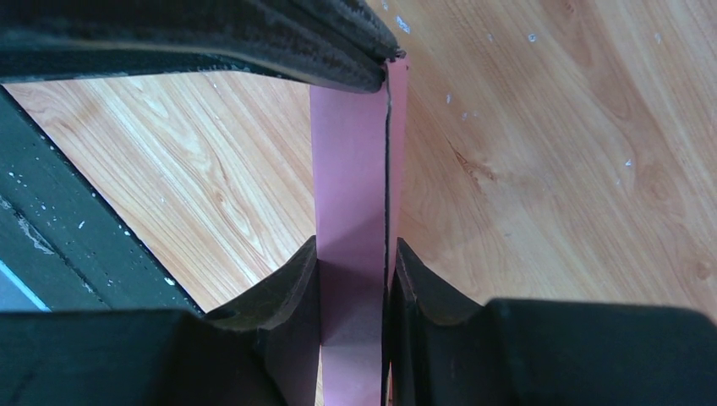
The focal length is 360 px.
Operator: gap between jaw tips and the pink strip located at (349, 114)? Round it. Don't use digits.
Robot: seven centimetres
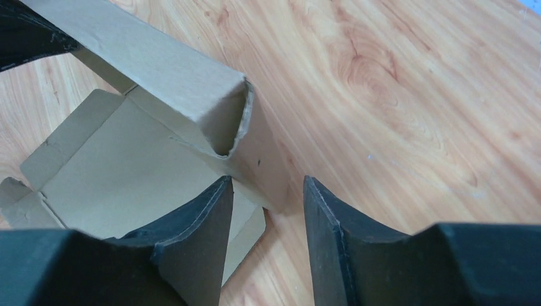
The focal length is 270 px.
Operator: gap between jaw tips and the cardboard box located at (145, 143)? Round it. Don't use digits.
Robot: seventeen centimetres
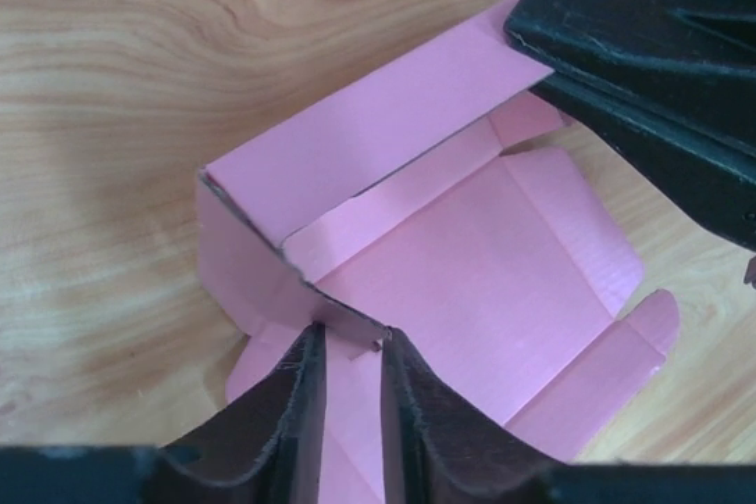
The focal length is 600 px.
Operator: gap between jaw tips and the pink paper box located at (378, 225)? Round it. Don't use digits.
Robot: seven centimetres
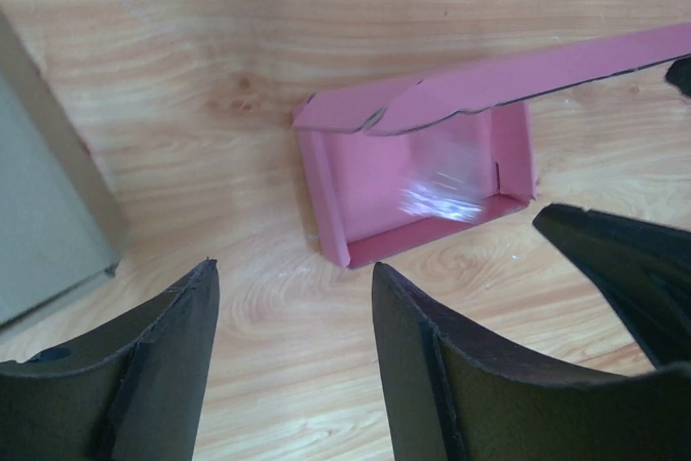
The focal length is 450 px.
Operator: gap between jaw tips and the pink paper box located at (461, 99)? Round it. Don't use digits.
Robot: seven centimetres
